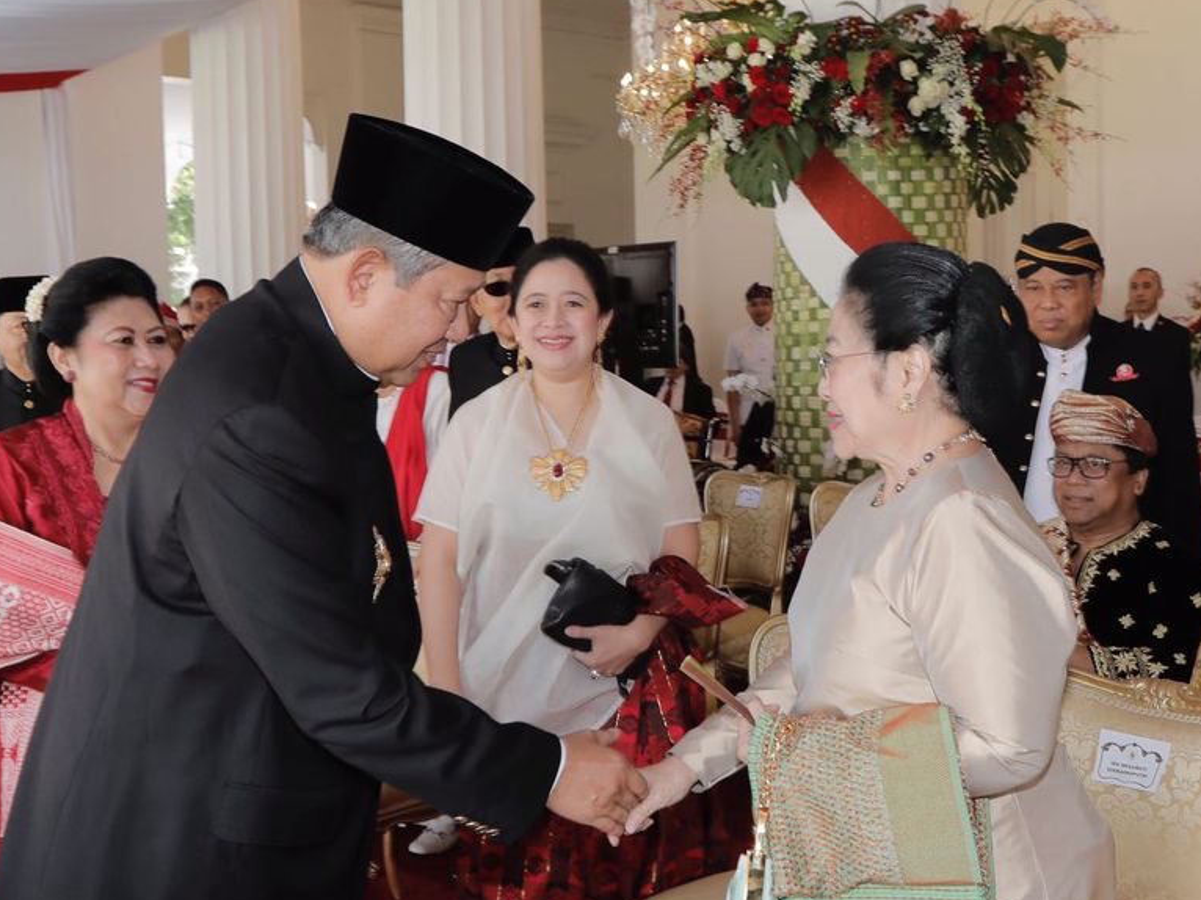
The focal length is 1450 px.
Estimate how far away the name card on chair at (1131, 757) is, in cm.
219.5
